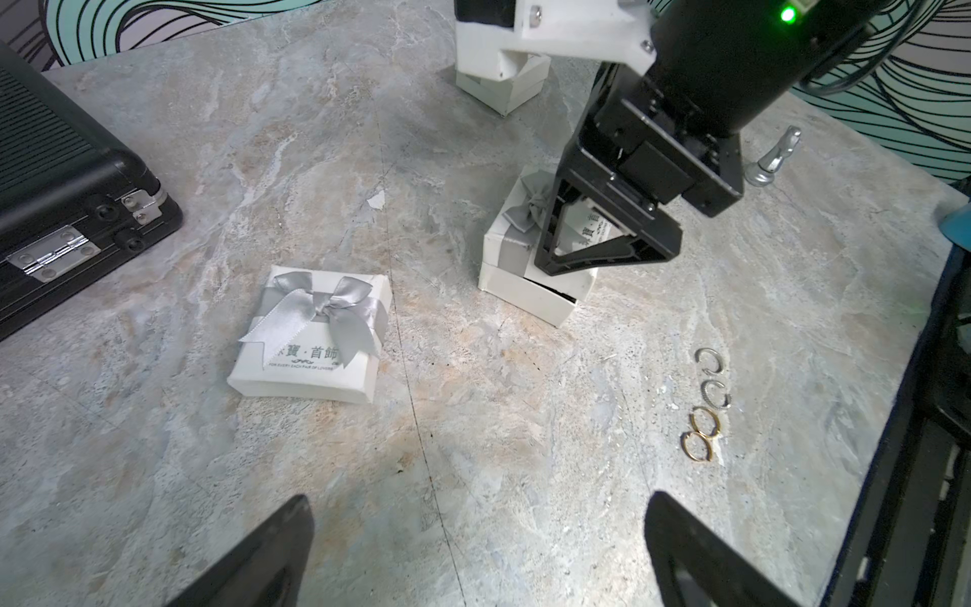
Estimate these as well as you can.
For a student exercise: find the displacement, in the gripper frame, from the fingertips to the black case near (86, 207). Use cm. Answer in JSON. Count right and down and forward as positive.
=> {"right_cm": -24.0, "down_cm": -4.7, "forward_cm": 15.0}
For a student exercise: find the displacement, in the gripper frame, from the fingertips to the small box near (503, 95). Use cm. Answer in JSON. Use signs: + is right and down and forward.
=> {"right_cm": 2.6, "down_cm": -11.4, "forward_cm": 35.2}
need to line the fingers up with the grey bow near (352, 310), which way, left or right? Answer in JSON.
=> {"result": "left"}
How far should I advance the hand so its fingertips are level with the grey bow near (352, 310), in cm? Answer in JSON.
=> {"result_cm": 12.2}
